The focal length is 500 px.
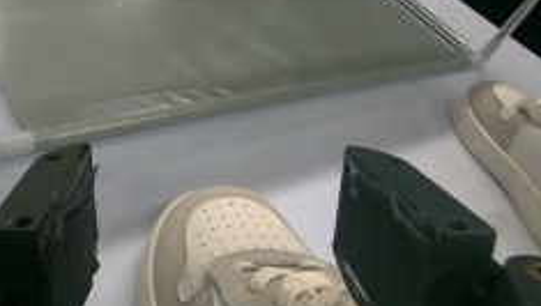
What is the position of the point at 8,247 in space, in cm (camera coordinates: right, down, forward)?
(-3.9, 1.4, 6.8)

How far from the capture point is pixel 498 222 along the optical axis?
1.148ft

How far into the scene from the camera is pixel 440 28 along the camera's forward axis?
549 mm

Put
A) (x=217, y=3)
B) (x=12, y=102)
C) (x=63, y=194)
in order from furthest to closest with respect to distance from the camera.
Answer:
(x=217, y=3)
(x=12, y=102)
(x=63, y=194)

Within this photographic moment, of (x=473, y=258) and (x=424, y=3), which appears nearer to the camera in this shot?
(x=473, y=258)

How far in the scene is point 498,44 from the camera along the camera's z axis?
0.515 meters

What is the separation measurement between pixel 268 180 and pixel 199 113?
0.186 ft

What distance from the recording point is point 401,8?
1.823 feet

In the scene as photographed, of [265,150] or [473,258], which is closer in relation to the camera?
[473,258]

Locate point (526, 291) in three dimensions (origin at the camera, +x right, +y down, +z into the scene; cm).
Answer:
(3.4, 1.9, 7.2)

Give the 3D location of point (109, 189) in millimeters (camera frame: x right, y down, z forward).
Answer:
(-77, 18, 231)

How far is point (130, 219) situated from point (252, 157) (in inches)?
3.58

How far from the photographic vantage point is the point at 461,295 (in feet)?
0.271

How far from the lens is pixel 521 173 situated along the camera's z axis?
36.7 cm

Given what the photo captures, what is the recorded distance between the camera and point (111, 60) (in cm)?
29.7

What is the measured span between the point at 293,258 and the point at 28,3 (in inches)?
9.49

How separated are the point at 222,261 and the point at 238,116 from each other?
15.2 centimetres

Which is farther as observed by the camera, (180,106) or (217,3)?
(217,3)

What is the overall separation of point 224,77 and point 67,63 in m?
0.102

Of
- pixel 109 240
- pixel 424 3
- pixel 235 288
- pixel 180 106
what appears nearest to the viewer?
pixel 235 288

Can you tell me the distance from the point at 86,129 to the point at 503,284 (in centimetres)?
21.4

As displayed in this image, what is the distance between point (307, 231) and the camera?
268 mm

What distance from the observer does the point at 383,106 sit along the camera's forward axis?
1.296 feet
